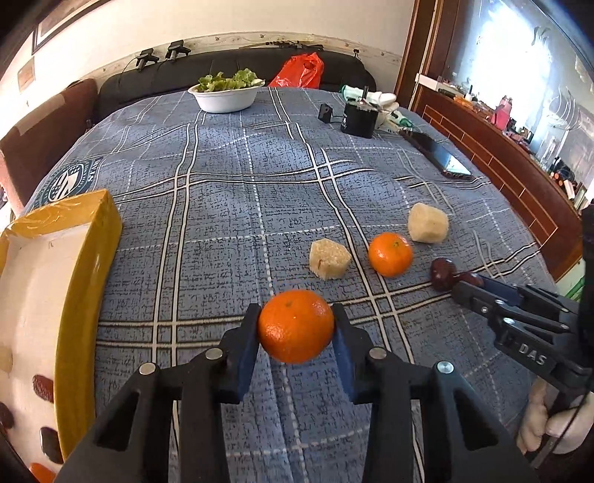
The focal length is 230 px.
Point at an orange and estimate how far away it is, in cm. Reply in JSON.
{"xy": [296, 325], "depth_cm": 9.4}
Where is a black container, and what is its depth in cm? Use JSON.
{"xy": [358, 119], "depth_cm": 31.3}
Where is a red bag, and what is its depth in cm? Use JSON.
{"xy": [299, 70], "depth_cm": 77.5}
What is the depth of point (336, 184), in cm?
23.8
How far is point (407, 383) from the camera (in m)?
0.059
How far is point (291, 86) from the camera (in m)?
0.816
